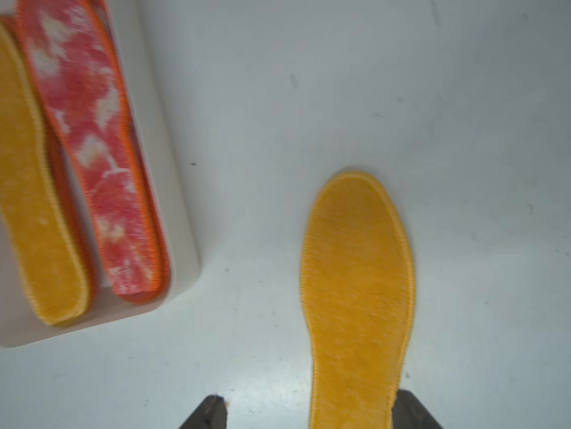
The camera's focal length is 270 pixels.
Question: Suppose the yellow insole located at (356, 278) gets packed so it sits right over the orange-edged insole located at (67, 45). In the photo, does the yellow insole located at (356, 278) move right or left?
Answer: left

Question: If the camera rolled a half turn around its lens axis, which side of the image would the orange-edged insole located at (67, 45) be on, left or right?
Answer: right

